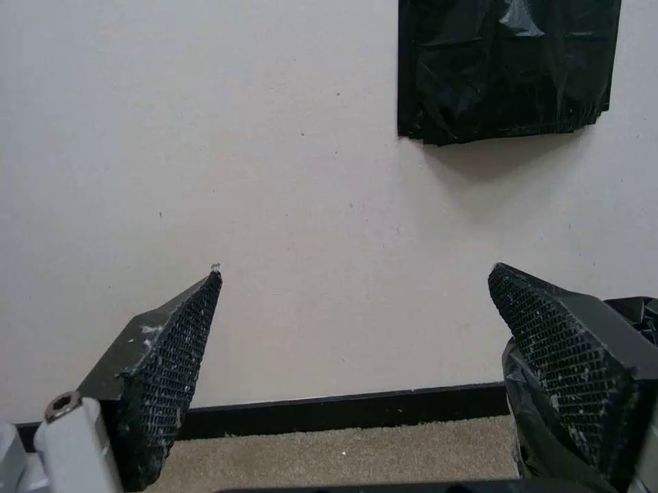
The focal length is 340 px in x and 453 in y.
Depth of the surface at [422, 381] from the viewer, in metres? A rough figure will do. roughly 0.62 m
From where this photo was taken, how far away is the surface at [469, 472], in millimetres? roughly 546 mm
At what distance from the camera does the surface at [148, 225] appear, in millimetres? roughly 584 mm
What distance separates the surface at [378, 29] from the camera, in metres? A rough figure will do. roughly 0.50 m
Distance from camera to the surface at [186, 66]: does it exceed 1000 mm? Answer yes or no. no
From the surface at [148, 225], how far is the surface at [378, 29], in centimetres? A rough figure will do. roughly 45 cm
